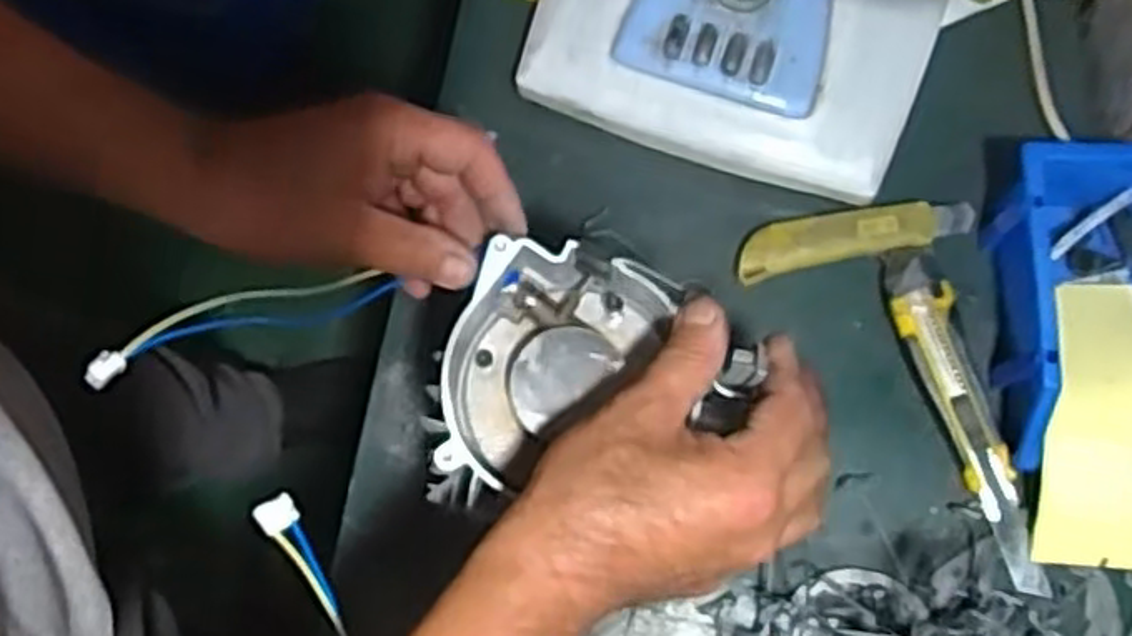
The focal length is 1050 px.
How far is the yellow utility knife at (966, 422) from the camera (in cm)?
62.7
